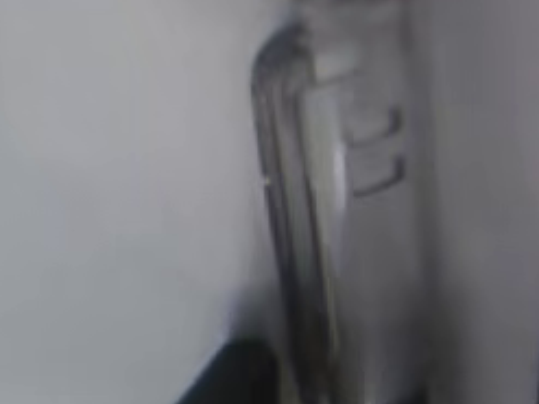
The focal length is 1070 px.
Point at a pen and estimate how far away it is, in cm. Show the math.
Position in the image: (337, 97)
Edges: (279, 281), (425, 267)
Apparent span = √((425 − 279)² + (281 − 267)²) = 147 px
True span ≈ 1.4 cm
Distance from the camera = focal length × true span / apparent span = 1070 × 1.4 / 147 = 10.2 cm
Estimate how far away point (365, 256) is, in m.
0.099
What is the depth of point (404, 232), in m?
0.101
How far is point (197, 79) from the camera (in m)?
0.102
